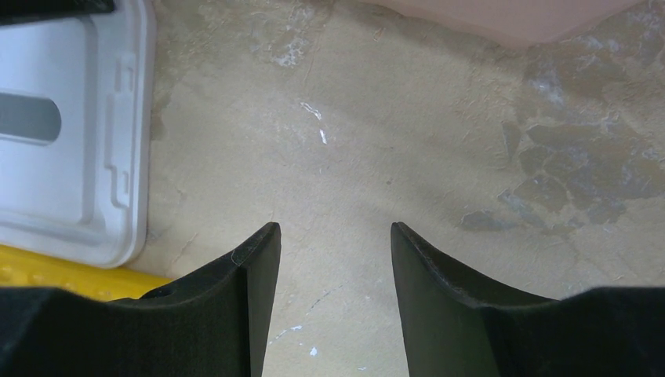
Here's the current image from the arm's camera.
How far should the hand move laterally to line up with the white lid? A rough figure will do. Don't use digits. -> Left nineteen centimetres
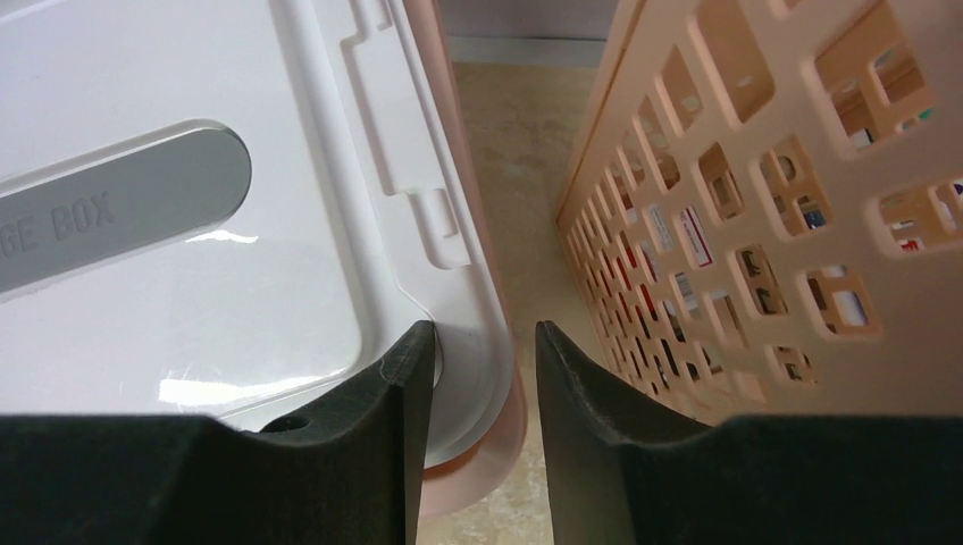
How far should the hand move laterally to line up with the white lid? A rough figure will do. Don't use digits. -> Left nine centimetres
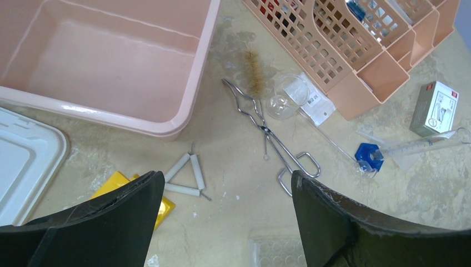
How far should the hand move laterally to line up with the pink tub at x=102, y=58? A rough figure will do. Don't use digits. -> Left twenty-two centimetres
